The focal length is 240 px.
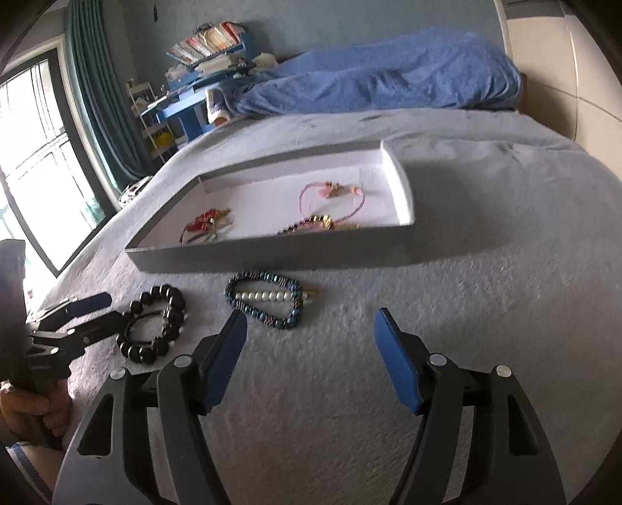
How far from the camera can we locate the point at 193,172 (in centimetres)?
51.4

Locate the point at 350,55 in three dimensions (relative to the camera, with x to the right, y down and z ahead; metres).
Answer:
(0.194, -0.929, 0.813)

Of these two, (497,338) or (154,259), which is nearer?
(497,338)

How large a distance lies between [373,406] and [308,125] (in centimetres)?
67.2

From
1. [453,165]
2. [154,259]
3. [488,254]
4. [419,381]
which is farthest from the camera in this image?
[453,165]

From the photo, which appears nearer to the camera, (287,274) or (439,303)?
(439,303)

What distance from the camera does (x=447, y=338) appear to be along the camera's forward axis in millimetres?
114

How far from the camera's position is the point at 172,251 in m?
0.19

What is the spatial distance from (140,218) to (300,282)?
39.8 cm

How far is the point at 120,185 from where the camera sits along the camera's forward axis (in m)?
1.47

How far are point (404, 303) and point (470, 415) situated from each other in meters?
0.08

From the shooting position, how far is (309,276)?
0.18 meters

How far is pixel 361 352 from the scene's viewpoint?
4.85 inches

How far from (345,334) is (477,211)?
0.574 ft

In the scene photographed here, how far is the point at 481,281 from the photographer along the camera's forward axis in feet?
0.44

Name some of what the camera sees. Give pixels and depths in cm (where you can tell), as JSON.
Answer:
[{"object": "pink cord bracelet", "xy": [331, 194]}, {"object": "grey shallow box", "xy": [272, 255], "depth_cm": 17.5}, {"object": "large dark bead bracelet", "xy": [154, 330]}]

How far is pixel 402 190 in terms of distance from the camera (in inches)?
7.44

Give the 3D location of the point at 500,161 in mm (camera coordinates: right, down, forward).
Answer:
(296, -143, 257)
